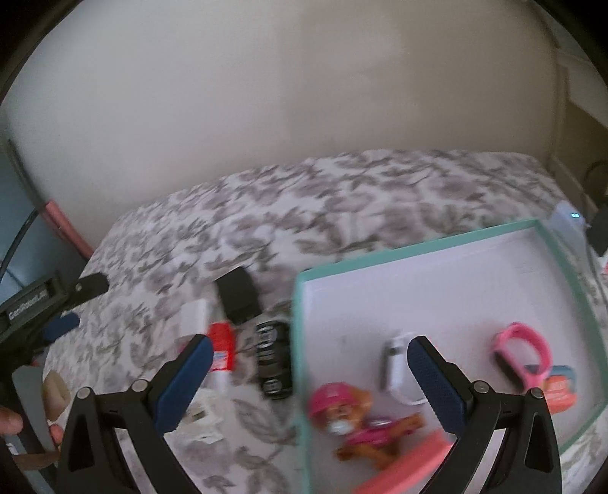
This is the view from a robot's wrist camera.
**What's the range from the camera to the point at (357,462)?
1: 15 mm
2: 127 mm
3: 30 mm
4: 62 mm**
2

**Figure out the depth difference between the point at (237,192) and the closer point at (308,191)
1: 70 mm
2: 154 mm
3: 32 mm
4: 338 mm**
1

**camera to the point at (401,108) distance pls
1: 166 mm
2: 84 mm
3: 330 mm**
3

